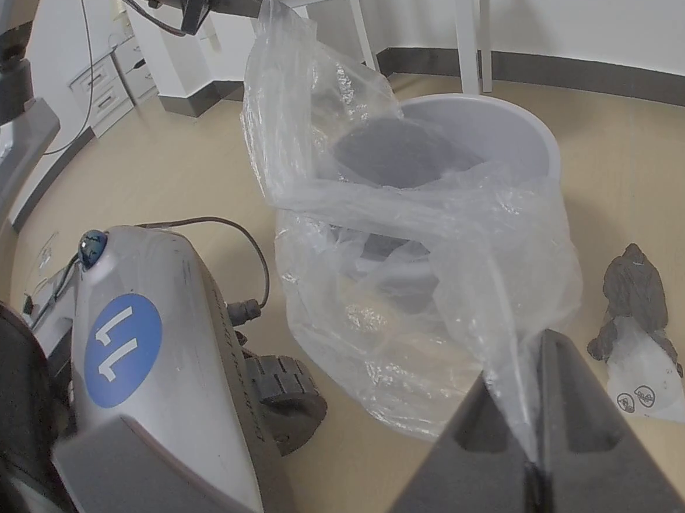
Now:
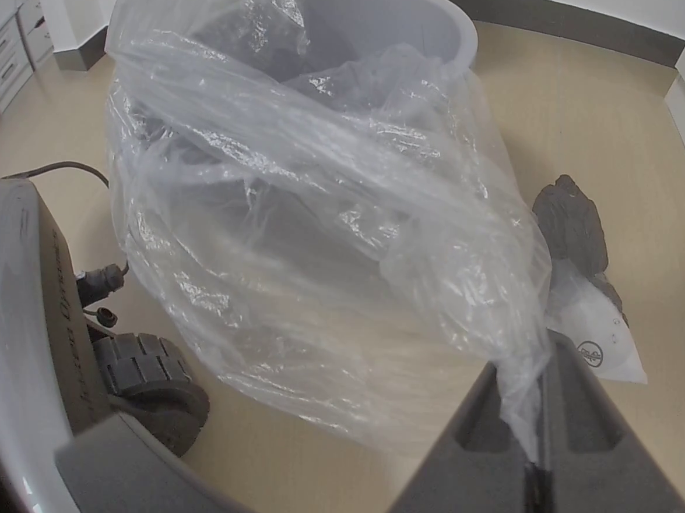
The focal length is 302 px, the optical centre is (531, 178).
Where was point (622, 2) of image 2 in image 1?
out of view
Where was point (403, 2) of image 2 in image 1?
[493, 114]
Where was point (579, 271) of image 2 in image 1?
[641, 327]
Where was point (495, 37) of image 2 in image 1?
[571, 103]
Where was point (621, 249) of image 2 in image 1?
[684, 306]
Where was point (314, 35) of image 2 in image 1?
[431, 137]
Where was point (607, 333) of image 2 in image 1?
[660, 380]
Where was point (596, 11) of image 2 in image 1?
[664, 72]
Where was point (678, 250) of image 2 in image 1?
out of view
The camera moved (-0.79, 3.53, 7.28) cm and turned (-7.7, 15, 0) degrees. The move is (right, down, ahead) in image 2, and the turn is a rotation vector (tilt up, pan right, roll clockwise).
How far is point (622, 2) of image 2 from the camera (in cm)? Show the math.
Same point in image 1: out of view, so can't triangulate
Depth ≈ 70.4 cm
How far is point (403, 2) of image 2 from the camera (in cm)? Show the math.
Same point in image 1: (493, 114)
Lens distortion: too large to triangulate
Depth ≈ 21.7 cm
